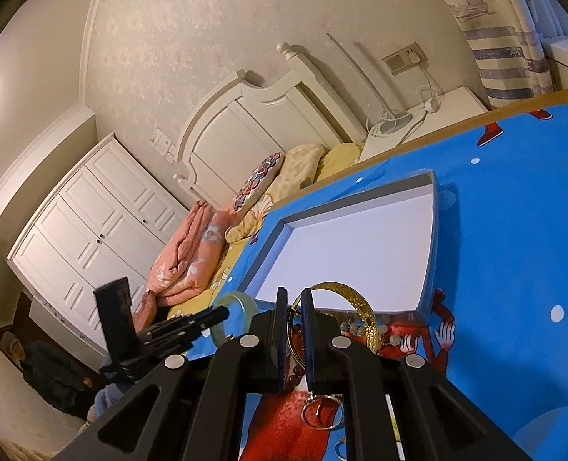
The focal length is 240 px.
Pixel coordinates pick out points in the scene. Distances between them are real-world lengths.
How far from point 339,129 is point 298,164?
274 mm

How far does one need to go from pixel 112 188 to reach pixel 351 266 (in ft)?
8.127

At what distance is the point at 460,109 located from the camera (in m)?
0.542

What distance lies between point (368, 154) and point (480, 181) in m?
0.673

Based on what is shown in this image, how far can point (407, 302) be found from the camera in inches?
7.26

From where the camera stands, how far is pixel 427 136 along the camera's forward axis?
0.331m

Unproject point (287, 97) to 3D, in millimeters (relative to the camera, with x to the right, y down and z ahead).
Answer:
(10, -636, 1003)

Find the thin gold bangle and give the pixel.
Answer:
[352, 310]

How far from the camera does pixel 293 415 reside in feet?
0.577

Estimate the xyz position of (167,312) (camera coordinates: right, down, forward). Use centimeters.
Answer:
(-76.0, 52.8, 134.2)

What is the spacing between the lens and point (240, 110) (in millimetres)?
1162

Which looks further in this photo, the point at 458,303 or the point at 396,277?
the point at 396,277

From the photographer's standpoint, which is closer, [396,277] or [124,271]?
[396,277]

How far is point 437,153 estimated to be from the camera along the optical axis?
0.916ft

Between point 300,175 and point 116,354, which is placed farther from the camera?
point 300,175

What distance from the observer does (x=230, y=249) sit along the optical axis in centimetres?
127.1

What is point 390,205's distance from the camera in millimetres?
289

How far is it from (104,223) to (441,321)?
8.185 feet
